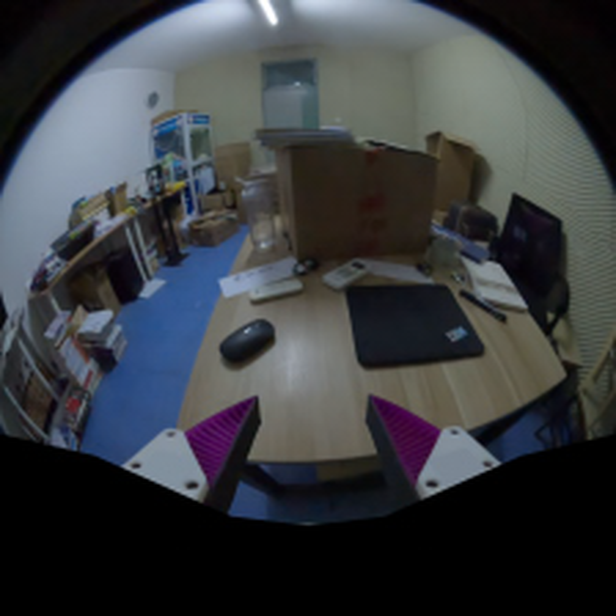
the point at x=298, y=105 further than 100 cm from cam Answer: Yes.
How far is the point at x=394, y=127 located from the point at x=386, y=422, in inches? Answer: 158.5 in.
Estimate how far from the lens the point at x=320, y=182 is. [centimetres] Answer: 50.7 cm.
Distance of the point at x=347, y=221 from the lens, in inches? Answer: 22.7 in.
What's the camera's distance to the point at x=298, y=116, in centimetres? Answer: 271.2 cm.
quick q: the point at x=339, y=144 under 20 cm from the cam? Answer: No.
